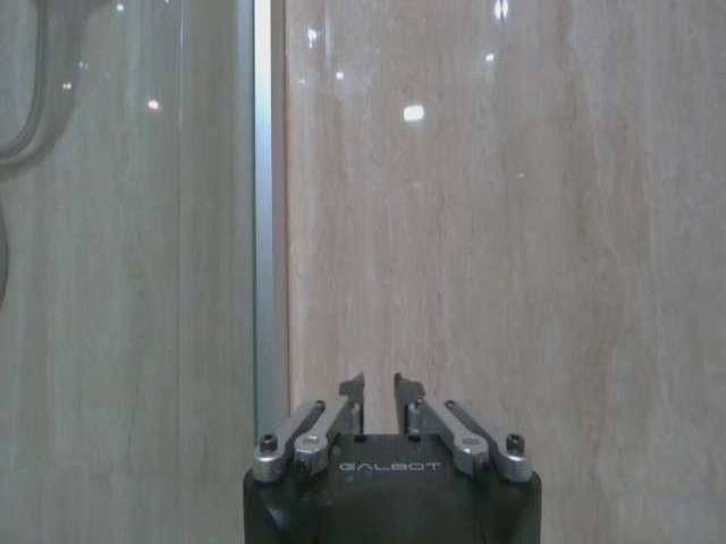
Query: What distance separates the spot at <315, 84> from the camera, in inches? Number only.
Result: 19.3
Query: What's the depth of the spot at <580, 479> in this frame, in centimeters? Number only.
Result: 39.1
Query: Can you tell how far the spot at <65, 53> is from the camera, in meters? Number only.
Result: 0.468
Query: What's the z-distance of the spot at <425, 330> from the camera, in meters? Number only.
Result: 0.432
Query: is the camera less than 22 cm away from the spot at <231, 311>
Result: No
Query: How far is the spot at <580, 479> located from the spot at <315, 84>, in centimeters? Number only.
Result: 47.6
